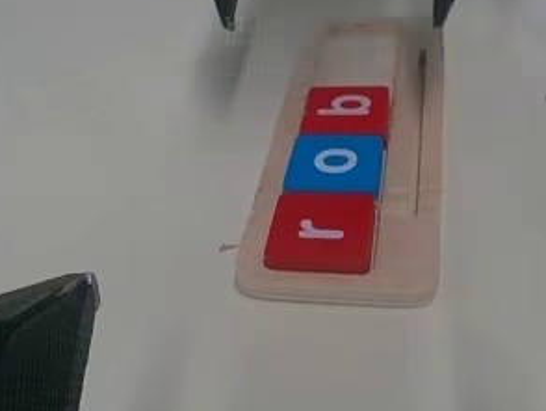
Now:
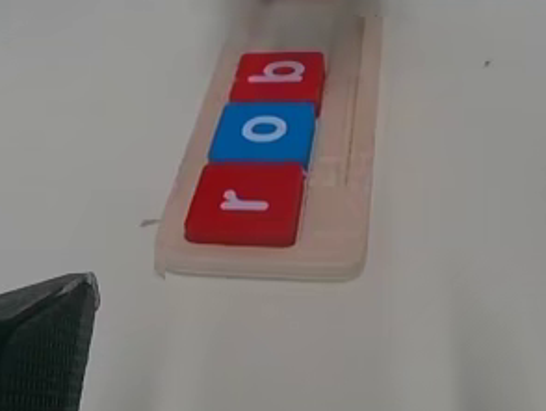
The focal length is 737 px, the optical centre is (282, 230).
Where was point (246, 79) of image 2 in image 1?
[315, 112]
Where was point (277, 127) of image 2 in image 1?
[348, 159]
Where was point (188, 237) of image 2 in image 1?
[267, 263]
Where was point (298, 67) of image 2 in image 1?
[364, 101]
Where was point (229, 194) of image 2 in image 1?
[305, 223]
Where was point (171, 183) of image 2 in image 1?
[246, 212]
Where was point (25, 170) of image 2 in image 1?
[106, 198]
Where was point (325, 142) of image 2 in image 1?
[394, 173]
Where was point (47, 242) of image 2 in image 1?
[131, 268]
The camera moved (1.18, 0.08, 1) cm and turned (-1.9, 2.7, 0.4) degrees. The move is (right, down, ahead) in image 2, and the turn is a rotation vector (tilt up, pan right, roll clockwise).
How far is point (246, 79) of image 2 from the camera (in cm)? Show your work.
Same point in image 1: (315, 112)
Lens distortion: small
Without the rotation = (315, 112) rotated by (1.9, -2.7, -0.4) degrees = (279, 87)
Shift in x = 279 - 246 = 33 px
Pixels from centre = 279 - 282 = -3 px
Depth = (focal length × move right - pixels from centre × move ahead) / shift = (737 × 1.18 - (-3) × 1) / 33 = (869.66 - (-3)) / 33 = 872.66 / 33 = 26.4 cm
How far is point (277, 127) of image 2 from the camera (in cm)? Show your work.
Same point in image 1: (348, 159)
Lens distortion: small
Without the rotation = (348, 159) rotated by (1.9, -2.7, -0.4) degrees = (313, 134)
Shift in x = 313 - 277 = 36 px
Pixels from centre = 313 - 282 = 31 px
Depth = (focal length × move right - pixels from centre × move ahead) / shift = (737 × 1.18 - 31 × 1) / 36 = (869.66 - 31) / 36 = 838.66 / 36 = 23.3 cm
